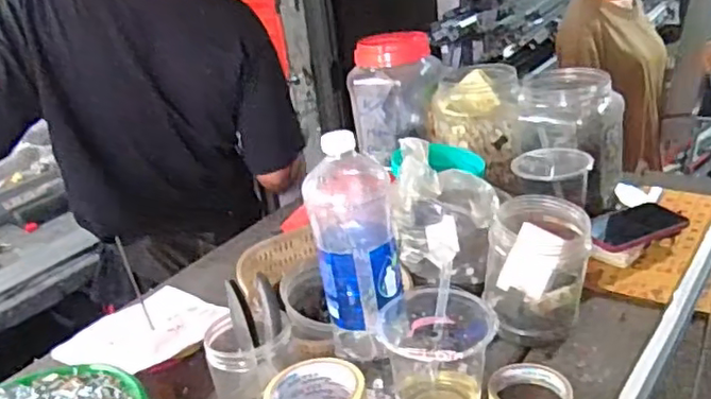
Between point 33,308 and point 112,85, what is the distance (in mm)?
622

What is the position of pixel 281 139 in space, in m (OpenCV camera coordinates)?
(-0.164, -0.132, 1.487)

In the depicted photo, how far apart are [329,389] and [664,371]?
38.6 cm

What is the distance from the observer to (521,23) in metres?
2.493

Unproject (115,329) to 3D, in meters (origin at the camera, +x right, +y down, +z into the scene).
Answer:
(-0.336, 0.182, 0.938)

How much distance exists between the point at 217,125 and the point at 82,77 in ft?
0.901

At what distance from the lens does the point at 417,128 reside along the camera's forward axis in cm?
139.5

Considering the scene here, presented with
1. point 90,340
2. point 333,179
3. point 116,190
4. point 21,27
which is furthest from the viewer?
point 116,190

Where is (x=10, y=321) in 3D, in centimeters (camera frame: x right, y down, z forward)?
(-76.0, 26.9, 148.4)

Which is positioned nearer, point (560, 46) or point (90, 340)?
point (90, 340)

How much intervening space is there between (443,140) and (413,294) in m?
0.500

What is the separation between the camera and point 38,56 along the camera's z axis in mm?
1184

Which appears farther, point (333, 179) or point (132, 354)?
point (132, 354)

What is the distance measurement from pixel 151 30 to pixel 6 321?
73.7 centimetres

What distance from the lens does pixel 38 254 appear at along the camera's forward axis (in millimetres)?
1700

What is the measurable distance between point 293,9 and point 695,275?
1572mm

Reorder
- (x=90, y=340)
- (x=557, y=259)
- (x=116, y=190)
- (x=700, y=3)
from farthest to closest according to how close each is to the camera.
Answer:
1. (x=700, y=3)
2. (x=116, y=190)
3. (x=90, y=340)
4. (x=557, y=259)

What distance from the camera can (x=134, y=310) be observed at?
0.960m

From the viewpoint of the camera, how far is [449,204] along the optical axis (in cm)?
89.7

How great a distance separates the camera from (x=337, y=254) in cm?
68.6

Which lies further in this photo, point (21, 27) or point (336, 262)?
point (21, 27)

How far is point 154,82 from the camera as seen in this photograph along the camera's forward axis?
127.9 cm

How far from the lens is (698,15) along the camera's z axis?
6.419 ft
